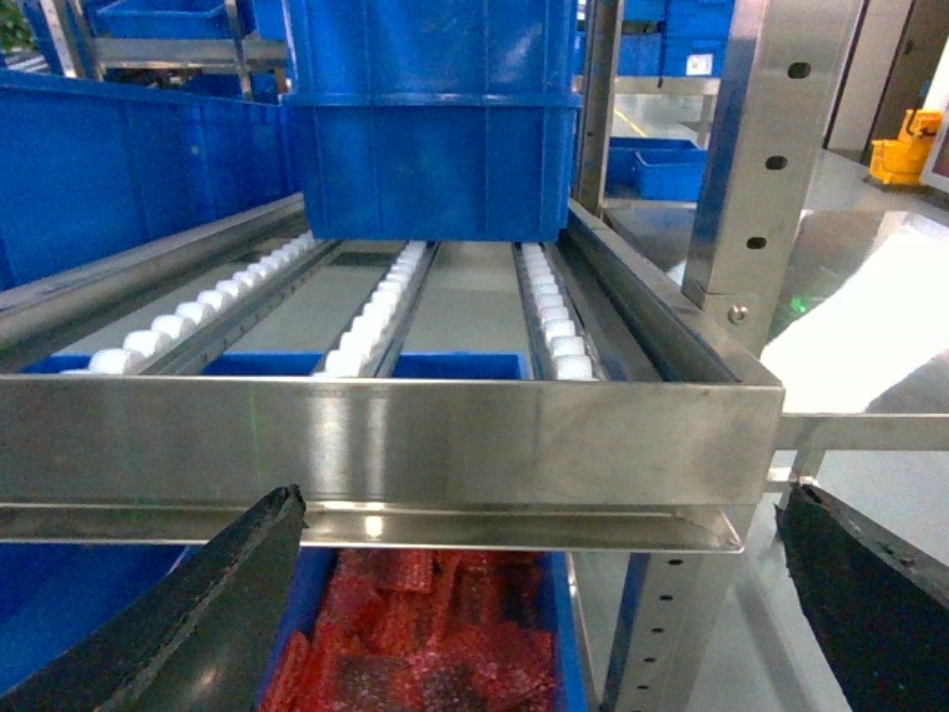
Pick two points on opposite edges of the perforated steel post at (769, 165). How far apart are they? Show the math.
Real span ≈ 6.1 cm
Endpoints: (710, 149), (812, 178)
Apparent span = √((812 - 710)² + (178 - 149)²) = 106 px
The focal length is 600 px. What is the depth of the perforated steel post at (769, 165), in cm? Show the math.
Depth = focal length · real span / apparent span = 600 · 6.1 / 106 = 34.5 cm
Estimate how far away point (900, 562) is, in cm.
8.1
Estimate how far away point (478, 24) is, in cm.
64.5
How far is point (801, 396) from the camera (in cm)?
52.0
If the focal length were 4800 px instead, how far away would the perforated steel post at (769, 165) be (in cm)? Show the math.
Depth = focal length · real span / apparent span = 4800 · 6.1 / 106 = 276.2 cm
